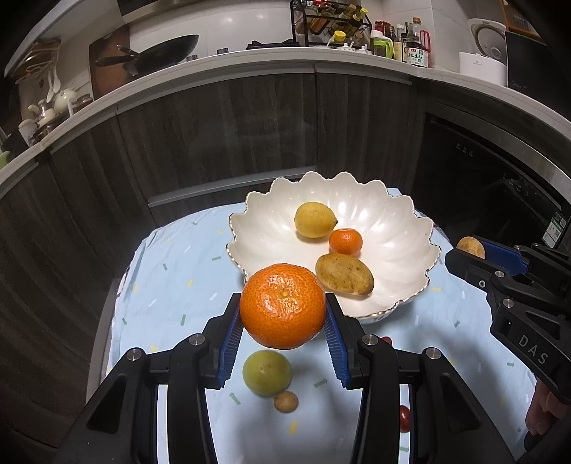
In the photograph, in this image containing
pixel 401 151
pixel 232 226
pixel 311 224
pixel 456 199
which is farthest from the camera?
pixel 401 151

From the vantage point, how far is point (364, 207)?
35.9cm

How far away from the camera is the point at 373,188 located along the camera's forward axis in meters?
0.350

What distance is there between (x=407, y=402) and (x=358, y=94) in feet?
2.411

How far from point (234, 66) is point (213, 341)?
0.619m

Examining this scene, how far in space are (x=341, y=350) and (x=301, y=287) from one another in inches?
1.44

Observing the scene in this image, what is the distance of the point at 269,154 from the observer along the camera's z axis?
62.7cm

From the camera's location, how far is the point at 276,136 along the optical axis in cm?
59.3

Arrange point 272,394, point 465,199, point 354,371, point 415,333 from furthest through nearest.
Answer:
point 465,199 > point 415,333 > point 272,394 > point 354,371

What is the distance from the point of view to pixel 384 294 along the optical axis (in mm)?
248

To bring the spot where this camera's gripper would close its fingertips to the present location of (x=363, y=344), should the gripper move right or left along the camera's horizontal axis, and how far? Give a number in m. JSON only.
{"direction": "right", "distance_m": 0.029}

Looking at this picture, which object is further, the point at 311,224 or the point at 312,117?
the point at 312,117

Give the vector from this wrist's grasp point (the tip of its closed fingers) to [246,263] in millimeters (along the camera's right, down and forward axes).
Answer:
(-43, -10, 128)

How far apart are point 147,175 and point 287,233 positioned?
528 mm

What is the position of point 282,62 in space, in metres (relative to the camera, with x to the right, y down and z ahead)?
(0.001, -0.486, 0.443)

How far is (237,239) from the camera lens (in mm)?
278

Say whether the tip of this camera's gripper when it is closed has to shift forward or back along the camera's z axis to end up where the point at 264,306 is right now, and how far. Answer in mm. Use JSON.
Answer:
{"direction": "back", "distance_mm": 38}

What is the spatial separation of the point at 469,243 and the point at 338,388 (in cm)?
18.0

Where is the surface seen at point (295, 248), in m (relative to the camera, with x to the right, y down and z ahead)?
(0.020, 0.009, 0.331)

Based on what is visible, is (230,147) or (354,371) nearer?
(354,371)

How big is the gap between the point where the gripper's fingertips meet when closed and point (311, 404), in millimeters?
136

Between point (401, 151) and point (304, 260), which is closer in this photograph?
point (304, 260)

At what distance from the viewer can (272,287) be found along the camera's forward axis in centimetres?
9.8

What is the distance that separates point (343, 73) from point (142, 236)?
88.6 centimetres

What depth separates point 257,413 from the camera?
0.168m

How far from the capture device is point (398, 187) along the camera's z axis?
0.792m

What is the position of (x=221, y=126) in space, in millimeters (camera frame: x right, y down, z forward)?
(-171, -328, 541)
